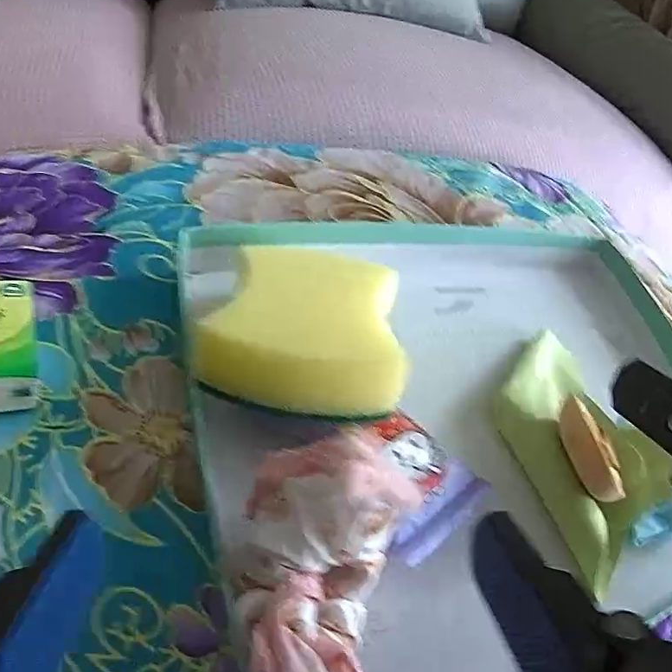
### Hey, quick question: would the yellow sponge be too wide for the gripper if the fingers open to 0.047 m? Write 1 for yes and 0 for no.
1

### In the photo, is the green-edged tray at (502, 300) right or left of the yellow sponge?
right

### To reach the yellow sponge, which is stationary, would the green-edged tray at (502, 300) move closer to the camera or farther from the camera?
closer

